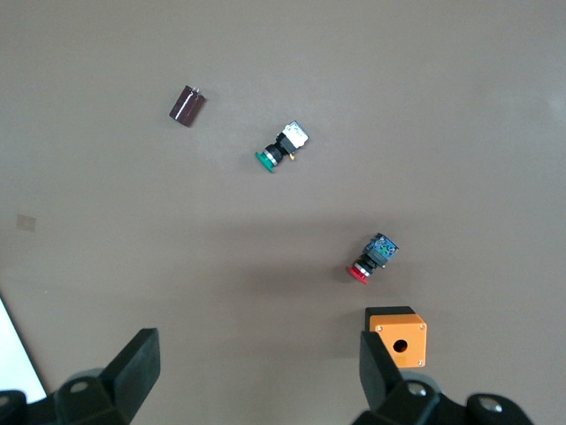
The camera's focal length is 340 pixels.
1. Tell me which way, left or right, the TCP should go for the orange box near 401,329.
right
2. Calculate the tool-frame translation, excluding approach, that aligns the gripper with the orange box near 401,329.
18.6 cm right, 15.0 cm down
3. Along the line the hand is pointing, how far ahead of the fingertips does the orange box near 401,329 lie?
32.2 cm
